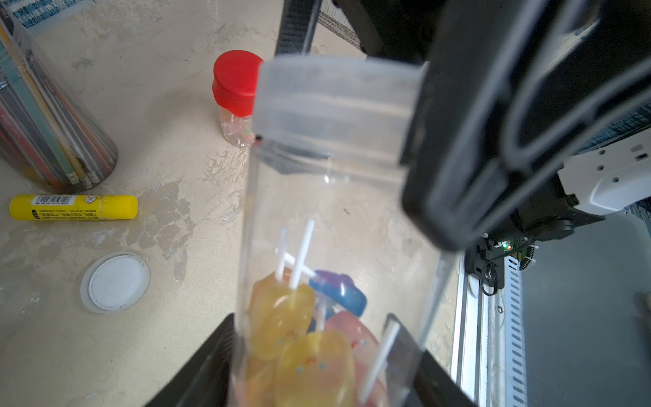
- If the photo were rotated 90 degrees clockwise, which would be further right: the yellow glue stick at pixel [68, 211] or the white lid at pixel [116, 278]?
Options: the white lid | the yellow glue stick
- the yellow glue stick
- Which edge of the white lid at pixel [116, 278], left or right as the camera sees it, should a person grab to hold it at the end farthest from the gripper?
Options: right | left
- left
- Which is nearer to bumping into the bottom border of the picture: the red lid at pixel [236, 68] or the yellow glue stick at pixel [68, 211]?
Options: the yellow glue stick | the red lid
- the yellow glue stick
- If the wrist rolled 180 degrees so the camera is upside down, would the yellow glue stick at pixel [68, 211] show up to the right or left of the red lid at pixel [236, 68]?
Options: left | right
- right
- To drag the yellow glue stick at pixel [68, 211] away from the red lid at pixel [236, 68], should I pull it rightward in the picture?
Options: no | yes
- no
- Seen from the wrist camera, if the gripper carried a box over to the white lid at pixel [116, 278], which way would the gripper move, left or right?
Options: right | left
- left
